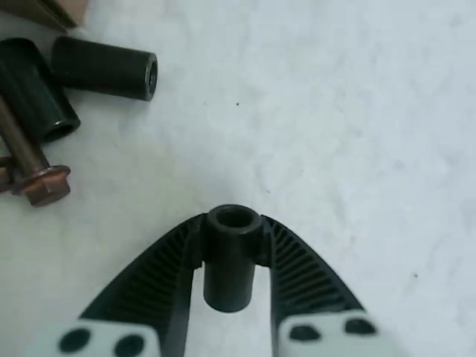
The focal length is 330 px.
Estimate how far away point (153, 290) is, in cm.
9.0
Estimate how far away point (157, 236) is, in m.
0.144
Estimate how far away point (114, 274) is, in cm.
14.5
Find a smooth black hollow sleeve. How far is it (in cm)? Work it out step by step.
Location: (88, 66)
Endpoints: (99, 92), (108, 45)
Size in pixels = sqrt((108 - 99)^2 + (92 - 45)^2) = 48 px
True size: about 1.8 cm
Distance from the camera = focal length * true size / size in pixels = 330 * 1.8 / 48 = 12.4 cm
